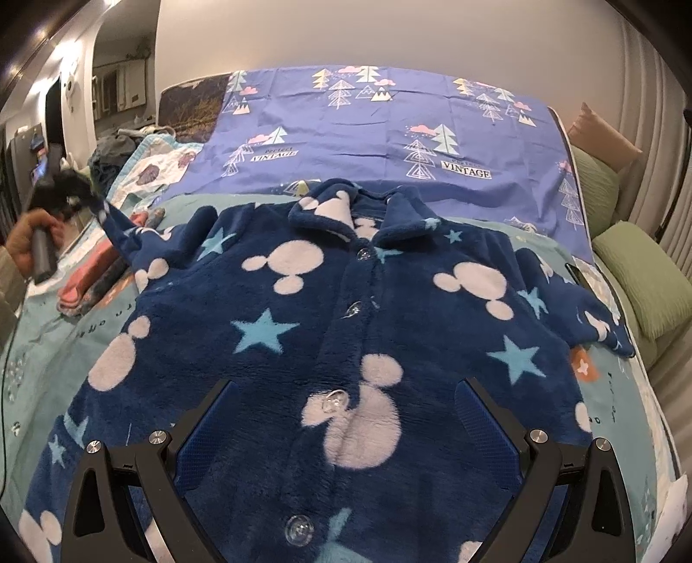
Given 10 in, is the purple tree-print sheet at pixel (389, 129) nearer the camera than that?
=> nope
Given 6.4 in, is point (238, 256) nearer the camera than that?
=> nope
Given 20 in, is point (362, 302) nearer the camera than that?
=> yep
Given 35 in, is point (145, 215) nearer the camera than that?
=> yep
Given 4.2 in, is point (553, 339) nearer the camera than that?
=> nope
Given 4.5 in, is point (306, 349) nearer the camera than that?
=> nope
